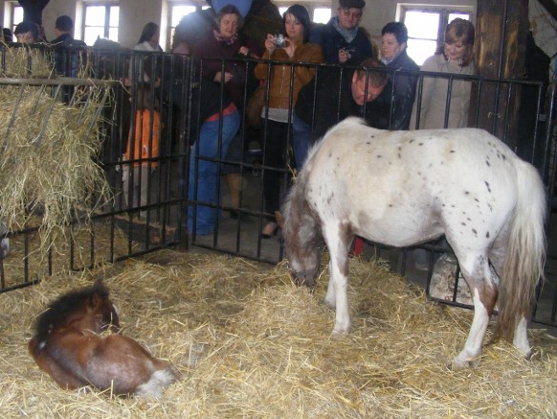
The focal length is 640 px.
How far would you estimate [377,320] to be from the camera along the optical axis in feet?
14.6

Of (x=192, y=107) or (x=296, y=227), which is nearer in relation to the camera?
(x=296, y=227)

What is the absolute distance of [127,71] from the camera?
6.89 meters

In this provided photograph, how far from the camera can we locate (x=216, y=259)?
5.70 m

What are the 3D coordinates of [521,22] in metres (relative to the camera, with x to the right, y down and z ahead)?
(1.79, -1.37, 4.77)

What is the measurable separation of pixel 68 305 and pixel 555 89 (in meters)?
3.29

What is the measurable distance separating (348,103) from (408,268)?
172cm

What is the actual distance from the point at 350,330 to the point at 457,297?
3.52ft

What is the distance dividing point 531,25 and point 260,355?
8551mm

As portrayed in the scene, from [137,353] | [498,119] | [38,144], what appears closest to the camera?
[137,353]

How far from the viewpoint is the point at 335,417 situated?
317 centimetres

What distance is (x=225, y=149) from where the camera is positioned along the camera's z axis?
6.64 meters

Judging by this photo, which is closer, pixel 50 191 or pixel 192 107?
pixel 50 191

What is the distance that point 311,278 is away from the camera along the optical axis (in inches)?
186

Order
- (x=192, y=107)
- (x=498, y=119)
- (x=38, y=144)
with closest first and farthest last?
1. (x=38, y=144)
2. (x=498, y=119)
3. (x=192, y=107)

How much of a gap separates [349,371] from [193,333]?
1.02 metres

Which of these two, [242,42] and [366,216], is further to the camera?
[242,42]

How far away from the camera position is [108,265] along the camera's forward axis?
5226mm

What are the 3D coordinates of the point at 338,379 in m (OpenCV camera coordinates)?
(0.33, 0.93, 3.54)

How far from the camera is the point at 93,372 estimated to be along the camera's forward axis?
3.19 m

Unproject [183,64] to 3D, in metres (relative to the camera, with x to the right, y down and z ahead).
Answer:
(-0.85, -1.30, 5.79)

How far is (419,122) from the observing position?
16.9 feet

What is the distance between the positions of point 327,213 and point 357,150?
1.51 ft
